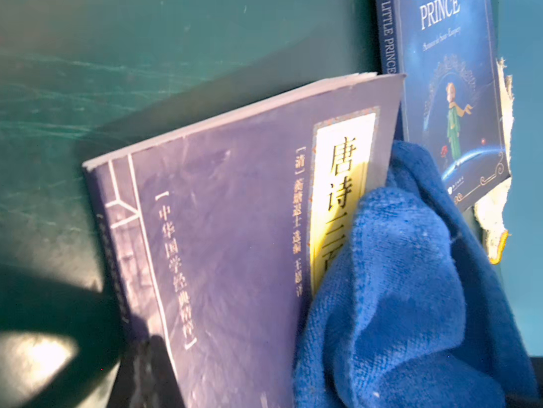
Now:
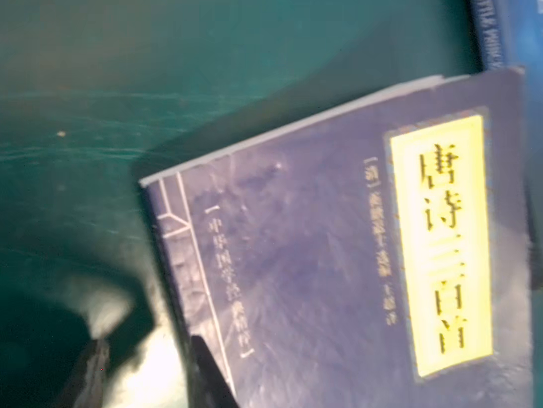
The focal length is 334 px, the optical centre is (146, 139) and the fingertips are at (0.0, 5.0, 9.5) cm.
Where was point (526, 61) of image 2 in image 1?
[411, 69]
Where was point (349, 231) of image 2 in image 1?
[277, 214]
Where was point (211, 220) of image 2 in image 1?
[161, 207]
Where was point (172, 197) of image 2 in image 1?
[121, 182]
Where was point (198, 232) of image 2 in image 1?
[148, 220]
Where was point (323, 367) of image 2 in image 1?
[254, 347]
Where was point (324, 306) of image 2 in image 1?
[254, 287]
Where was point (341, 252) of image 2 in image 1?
[269, 234]
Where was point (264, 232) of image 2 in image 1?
[208, 218]
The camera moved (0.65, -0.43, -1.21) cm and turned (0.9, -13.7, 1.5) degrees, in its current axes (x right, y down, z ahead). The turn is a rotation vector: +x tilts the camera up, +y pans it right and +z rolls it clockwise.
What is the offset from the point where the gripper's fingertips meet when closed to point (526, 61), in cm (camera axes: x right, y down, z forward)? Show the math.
In image 1: (411, 69)
Lens distortion: small
Corrected for the turn = (411, 69) rotated by (-0.9, 13.7, -1.5) degrees = (571, 46)
Parallax in x = 571 - 526 = 45 px
Pixels from centre = 571 - 146 = 425 px
Depth = (focal length * move right - pixels from centre * move ahead) / parallax = (334 * 0.65 - 425 * (-1.21)) / 45 = (217.1 - (-514.25)) / 45 = 731.35 / 45 = 16.3 cm
Right of the camera ~ 18.6 cm
Down from the camera ~ -3.6 cm
From the fingertips = (right, down, depth) - fingertips = (18.6, -3.6, 16.3) - (0.0, 5.0, 9.5) = (18.6, -8.6, 6.8) cm
Between the fingers? no
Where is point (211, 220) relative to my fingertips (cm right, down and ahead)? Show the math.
In image 1: (161, 207)
Lens distortion: small
Corrected for the turn = (161, 207) rotated by (-0.9, 13.7, -1.5) degrees = (246, 214)
Parallax in x = 246 - 211 = 35 px
Pixels from centre = 246 - 146 = 100 px
Depth = (focal length * move right - pixels from centre * move ahead) / parallax = (334 * 0.65 - 100 * (-1.21)) / 35 = (217.1 - (-121)) / 35 = 338.1 / 35 = 9.7 cm
Right of the camera = (x - centre x) * depth / focal length = (211 - 146) * 9.7 / 334 = 1.9 cm
Down from the camera = (y - centre y) * depth / focal length = (220 - 139) * 9.7 / 334 = 2.4 cm
From the fingertips = (right, down, depth) - fingertips = (1.9, 2.4, 9.7) - (0.0, 5.0, 9.5) = (1.9, -2.6, 0.2) cm
Between the fingers? no
